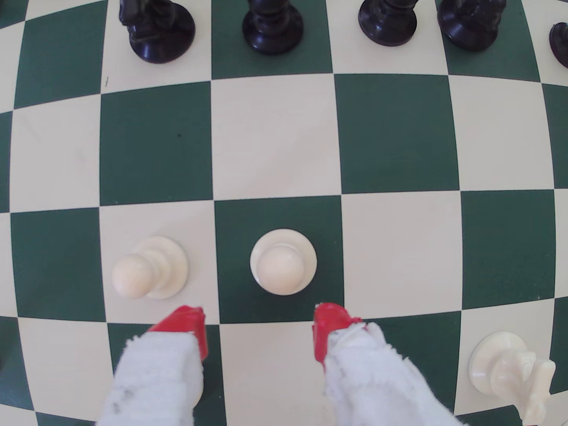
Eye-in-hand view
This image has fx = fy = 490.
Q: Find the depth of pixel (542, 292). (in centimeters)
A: Relative to the camera, pixel (542, 292) sits at a depth of 13.6 cm.
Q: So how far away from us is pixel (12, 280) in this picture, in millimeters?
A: Looking through the camera, pixel (12, 280) is about 142 mm away.
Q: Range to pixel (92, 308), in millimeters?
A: From where the picture was taken, pixel (92, 308) is about 141 mm away.
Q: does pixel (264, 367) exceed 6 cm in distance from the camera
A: Yes
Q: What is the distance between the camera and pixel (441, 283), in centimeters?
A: Relative to the camera, pixel (441, 283) sits at a depth of 13.7 cm.
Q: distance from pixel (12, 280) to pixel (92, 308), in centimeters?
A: The distance separating pixel (12, 280) and pixel (92, 308) is roughly 3.4 cm.
